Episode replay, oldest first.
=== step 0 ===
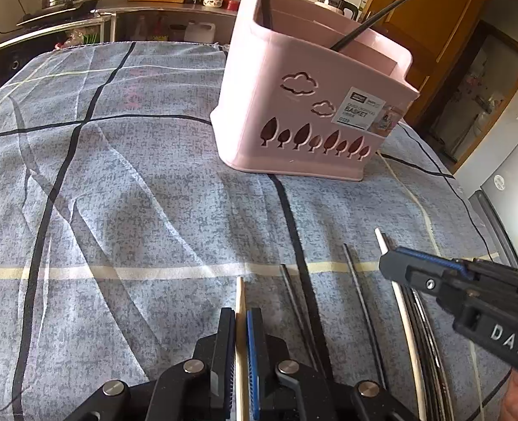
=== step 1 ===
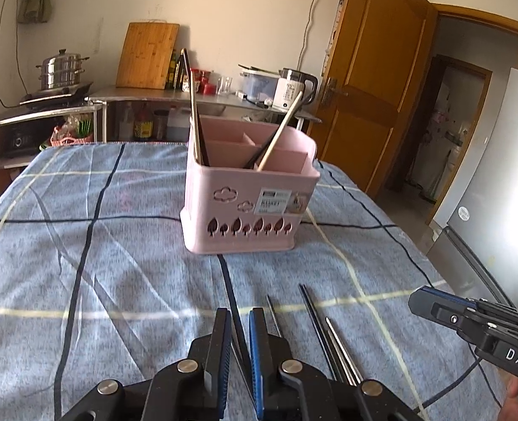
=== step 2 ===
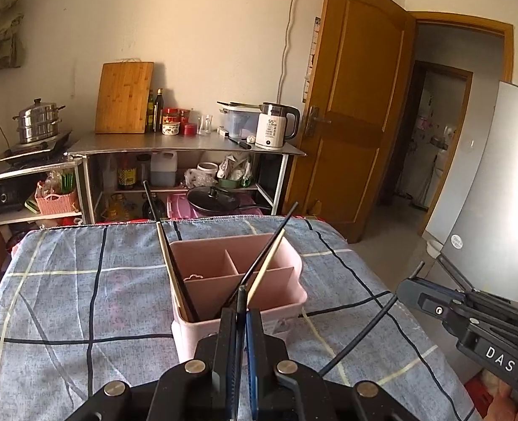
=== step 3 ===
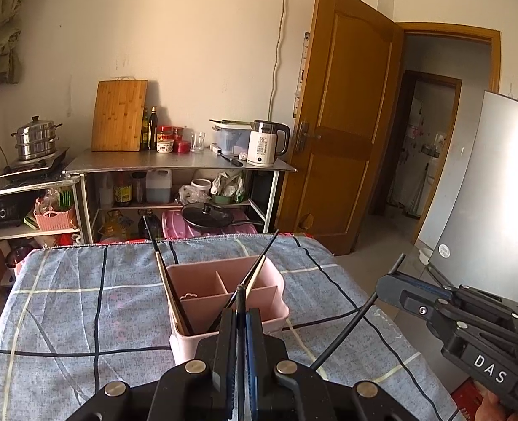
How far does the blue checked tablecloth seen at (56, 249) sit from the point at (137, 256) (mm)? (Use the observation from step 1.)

108 millimetres.

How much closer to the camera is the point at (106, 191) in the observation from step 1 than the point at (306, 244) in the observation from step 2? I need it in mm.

227 millimetres.

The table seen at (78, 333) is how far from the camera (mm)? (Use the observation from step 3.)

305 millimetres.

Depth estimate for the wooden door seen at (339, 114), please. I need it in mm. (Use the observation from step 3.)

1500 millimetres.

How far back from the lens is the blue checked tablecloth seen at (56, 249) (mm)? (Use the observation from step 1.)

235 millimetres.

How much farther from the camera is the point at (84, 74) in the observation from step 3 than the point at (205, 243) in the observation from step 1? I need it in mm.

837 millimetres.

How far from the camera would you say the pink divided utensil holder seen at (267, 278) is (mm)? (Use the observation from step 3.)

358 millimetres.

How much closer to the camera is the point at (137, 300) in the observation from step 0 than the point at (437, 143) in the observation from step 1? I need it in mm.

2877 millimetres.

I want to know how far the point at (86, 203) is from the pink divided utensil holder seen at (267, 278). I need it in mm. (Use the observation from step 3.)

1118 millimetres.

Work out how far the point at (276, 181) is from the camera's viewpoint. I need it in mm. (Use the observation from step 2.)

1480 millimetres.

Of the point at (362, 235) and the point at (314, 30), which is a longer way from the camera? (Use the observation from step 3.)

The point at (362, 235).

